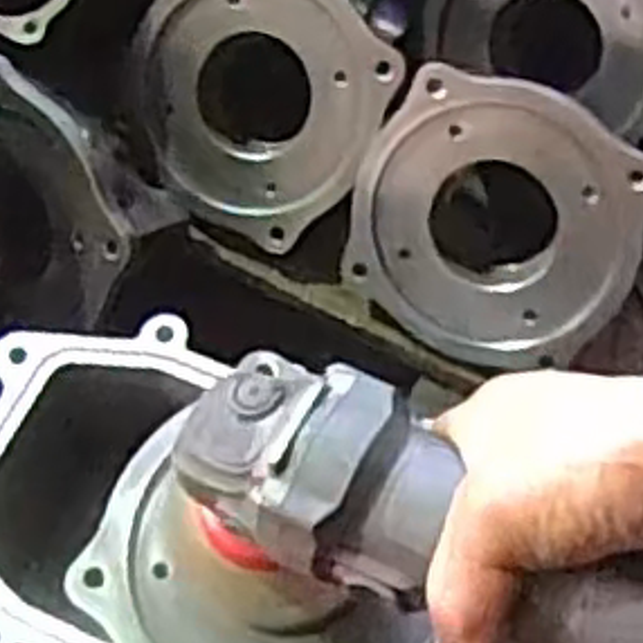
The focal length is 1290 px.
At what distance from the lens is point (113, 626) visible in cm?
53.8

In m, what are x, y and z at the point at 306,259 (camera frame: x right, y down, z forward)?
(-0.009, -0.037, 0.760)

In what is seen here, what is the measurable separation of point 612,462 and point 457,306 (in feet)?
1.120

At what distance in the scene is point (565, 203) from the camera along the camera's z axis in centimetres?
69.1

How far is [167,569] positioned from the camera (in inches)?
21.72

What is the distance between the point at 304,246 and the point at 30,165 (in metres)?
0.166

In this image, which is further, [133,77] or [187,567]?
[133,77]

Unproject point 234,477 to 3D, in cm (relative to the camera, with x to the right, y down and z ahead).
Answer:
(-3.2, 5.7, 48.0)

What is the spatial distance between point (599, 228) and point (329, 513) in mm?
304

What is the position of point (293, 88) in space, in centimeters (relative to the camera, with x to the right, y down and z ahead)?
(-1.6, -13.5, 74.1)

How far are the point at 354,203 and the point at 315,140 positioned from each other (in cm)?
4.4

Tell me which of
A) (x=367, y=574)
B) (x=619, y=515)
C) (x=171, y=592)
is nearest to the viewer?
(x=619, y=515)

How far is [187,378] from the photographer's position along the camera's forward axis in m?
0.609

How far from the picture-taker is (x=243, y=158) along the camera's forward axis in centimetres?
76.0

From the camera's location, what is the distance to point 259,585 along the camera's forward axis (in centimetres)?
54.0

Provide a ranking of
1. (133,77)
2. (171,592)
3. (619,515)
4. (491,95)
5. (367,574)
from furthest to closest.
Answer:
1. (133,77)
2. (491,95)
3. (171,592)
4. (367,574)
5. (619,515)

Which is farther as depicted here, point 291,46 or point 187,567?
point 291,46

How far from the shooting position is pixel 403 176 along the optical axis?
720 millimetres

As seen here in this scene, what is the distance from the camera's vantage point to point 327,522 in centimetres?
44.6

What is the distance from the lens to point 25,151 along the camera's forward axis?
69.0 centimetres

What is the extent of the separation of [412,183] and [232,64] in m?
0.129

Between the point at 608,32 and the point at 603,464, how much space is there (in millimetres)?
444
